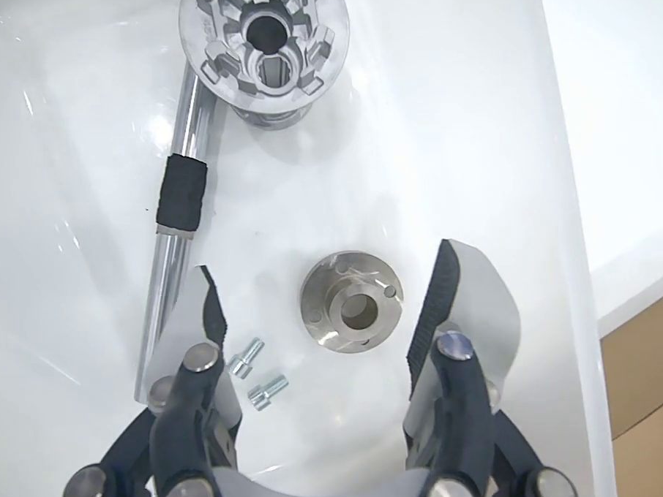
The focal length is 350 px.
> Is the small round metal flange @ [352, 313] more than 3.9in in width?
No.
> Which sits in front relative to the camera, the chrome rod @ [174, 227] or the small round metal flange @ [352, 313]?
chrome rod
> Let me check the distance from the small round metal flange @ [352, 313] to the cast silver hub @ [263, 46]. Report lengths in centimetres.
13.4
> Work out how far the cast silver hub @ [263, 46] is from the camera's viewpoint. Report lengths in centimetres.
12.6
